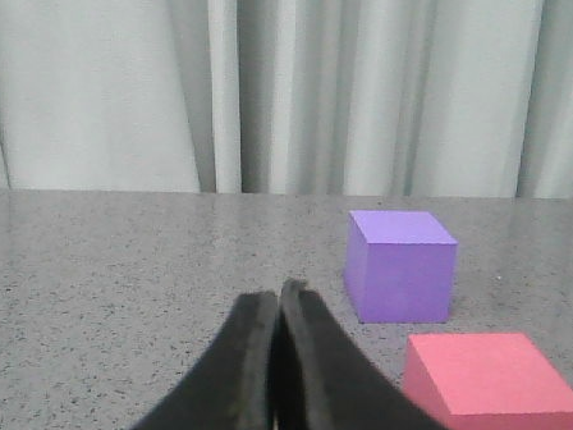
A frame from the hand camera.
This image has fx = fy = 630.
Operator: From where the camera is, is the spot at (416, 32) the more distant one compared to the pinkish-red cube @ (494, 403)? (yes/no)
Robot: yes
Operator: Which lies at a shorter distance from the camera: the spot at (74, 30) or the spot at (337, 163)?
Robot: spot at (74, 30)
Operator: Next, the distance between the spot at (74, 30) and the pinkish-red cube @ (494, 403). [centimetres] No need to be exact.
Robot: 53
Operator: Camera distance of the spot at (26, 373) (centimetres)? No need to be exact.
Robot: 36
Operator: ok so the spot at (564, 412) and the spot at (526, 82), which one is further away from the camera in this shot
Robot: spot at (526, 82)
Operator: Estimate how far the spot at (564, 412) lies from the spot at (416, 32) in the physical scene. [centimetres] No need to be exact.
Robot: 48
